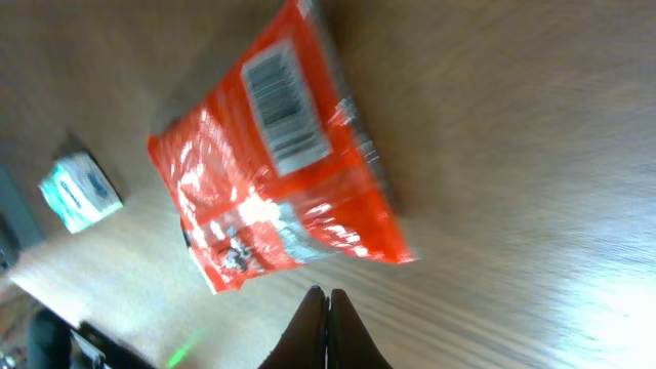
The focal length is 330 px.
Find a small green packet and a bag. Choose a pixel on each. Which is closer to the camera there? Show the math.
Small green packet: pixel (78, 191), depth ≈ 26.9 cm
Bag: pixel (264, 160), depth ≈ 13.8 cm
Compare the depths: 13.8 < 26.9
Closer to the camera: bag
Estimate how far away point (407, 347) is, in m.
0.191
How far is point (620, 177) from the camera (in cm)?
10.6
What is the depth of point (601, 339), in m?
0.132
